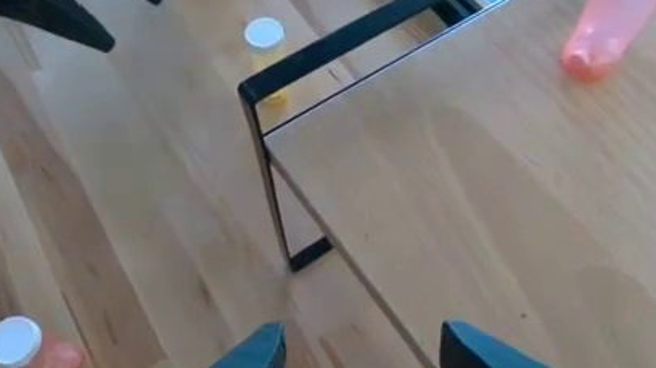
**When handing tools across in bottom-to-top image order, which of the red-pink bottle at pixel <598, 24> or the white cap at pixel <13, 341> passes over first?**
the white cap

**In a horizontally mirrored copy of this shot, the red-pink bottle at pixel <598, 24> sits on which side of the white cap at pixel <13, 341>, right or left?**
left

**Which side of the white cap at pixel <13, 341>, left or right in the camera view, faces away from the red-pink bottle at pixel <598, 24>?**
left

**If the photo is cropped starting at the lower edge, would the white cap at pixel <13, 341> be removed before the red-pink bottle at pixel <598, 24>?**
yes

